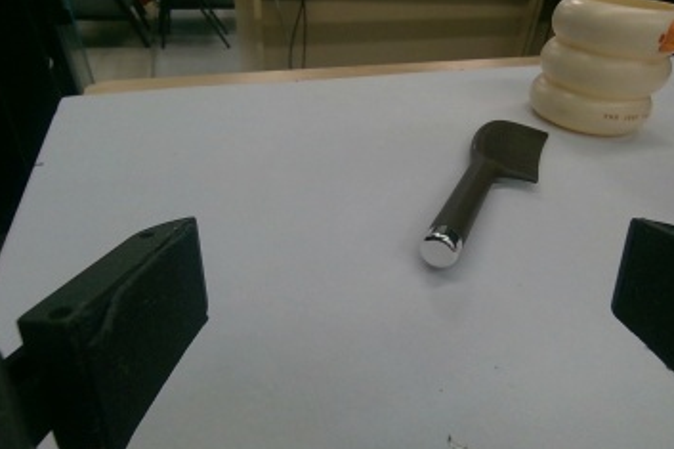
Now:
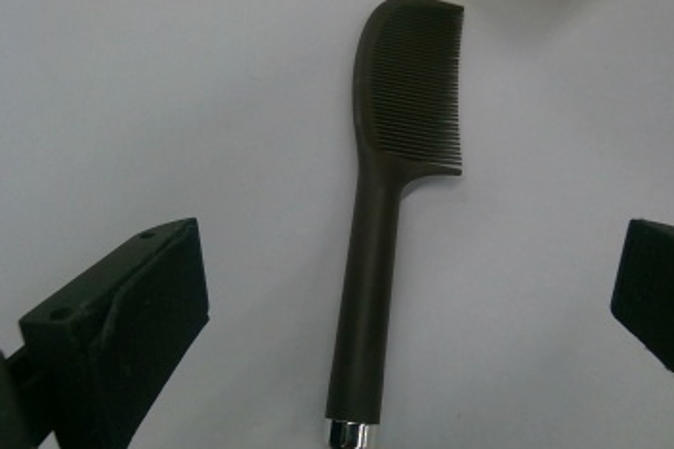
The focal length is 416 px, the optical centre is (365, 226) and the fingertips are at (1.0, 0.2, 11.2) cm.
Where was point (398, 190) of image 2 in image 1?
[491, 179]
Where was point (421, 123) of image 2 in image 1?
[514, 156]
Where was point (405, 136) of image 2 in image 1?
[503, 158]
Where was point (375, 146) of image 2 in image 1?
[483, 154]
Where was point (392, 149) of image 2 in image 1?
[493, 159]
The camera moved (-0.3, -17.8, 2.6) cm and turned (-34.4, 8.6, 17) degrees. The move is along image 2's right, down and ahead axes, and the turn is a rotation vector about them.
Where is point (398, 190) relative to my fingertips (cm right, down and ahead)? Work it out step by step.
Same point in image 1: (491, 179)
Lens distortion: small
Without the rotation = (491, 179) rotated by (34.4, -8.6, -17) degrees = (385, -163)
Parallax in y = -163 − 190 = -353 px
Pixels from centre = -163 − 226 = -389 px
Depth = (focal length × move down − pixels from centre × move ahead) ÷ parallax = (416 × (-17.8) − (-389) × 2.6) ÷ (-353) = (-7404.8 − (-1011.4)) ÷ (-353) = -6393.4 ÷ (-353) = 18.1 cm
Right of the camera = (x − centre x) × depth ÷ focal length = (398 − 365) × 18.1 ÷ 416 = 1.4 cm
Down from the camera = (y − centre y) × depth ÷ focal length = (190 − 226) × 18.1 ÷ 416 = -1.6 cm
From the fingertips = (right, down, depth) − fingertips = (1.4, -1.6, 18.1) − (1.0, 0.2, 11.2) = (0.4, -1.8, 6.9) cm
Between the fingers? no
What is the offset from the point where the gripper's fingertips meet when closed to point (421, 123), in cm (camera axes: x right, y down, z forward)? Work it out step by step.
Same point in image 1: (514, 156)
Lens distortion: small
Without the rotation = (514, 156) rotated by (34.4, -8.6, -17) degrees = (408, -213)
Parallax in y = -213 − 123 = -336 px
Pixels from centre = -213 − 226 = -439 px
Depth = (focal length × move down − pixels from centre × move ahead) ÷ parallax = (416 × (-17.8) − (-439) × 2.6) ÷ (-336) = (-7404.8 − (-1141.4)) ÷ (-336) = -6263.4 ÷ (-336) = 18.6 cm
Right of the camera = (x − centre x) × depth ÷ focal length = (421 − 365) × 18.6 ÷ 416 = 2.5 cm
Down from the camera = (y − centre y) × depth ÷ focal length = (123 − 226) × 18.6 ÷ 416 = -4.6 cm
From the fingertips = (right, down, depth) − fingertips = (2.5, -4.6, 18.6) − (1.0, 0.2, 11.2) = (1.5, -4.8, 7.4) cm
Between the fingers? no
